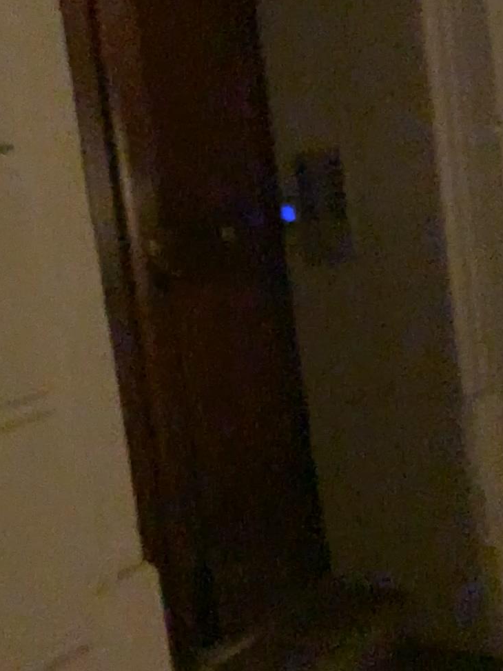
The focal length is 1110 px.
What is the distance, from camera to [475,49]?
10.7 ft

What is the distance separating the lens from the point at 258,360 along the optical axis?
3301 millimetres

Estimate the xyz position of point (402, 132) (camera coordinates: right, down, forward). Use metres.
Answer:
(0.42, -0.56, 3.10)

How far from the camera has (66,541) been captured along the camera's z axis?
1.75 m

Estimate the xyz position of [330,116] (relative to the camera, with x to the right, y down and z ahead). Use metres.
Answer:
(0.22, -0.62, 3.18)

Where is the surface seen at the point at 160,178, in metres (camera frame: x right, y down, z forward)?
(-0.25, -0.42, 2.96)

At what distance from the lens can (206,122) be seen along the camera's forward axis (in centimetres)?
316

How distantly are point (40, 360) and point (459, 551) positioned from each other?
1.82m

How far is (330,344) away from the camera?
3.30 metres

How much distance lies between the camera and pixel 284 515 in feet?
11.1

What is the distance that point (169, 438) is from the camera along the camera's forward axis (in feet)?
9.62

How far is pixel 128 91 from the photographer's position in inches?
112

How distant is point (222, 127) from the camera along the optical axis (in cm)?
321

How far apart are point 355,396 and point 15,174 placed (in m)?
1.78
